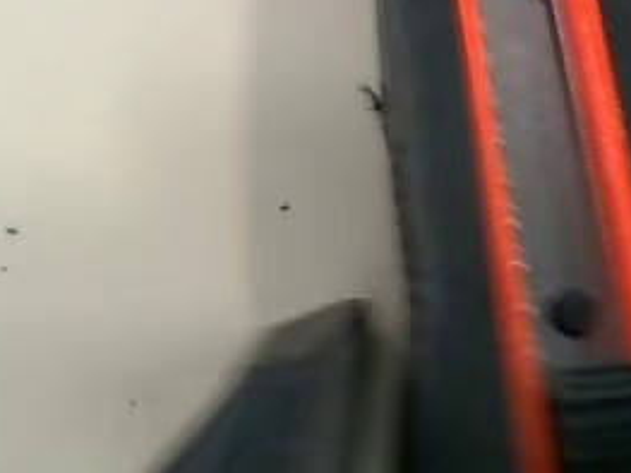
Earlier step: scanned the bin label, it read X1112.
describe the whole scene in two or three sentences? A plain off-white surface with a few small dark specks fills the left side. Along the right is a dark grey or black item with two orange-red strips and a round black spot between them. A blurred dark shape, likely a gripper finger, comes in from the bottom.
Could you estimate how far point (404, 438) is from the camera in m? I'd say 0.084 metres.
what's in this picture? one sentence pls A blurry close-up of a pale surface with a few dark specks, next to a dark item with bright orange-red strips and with a dark, blurred shape at the bottom.
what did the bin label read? X1112
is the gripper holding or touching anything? Nothing clearly held; contact can't be confirmed
Range to the point at pixel (548, 262) in m? The point at pixel (548, 262) sits about 0.097 metres away.
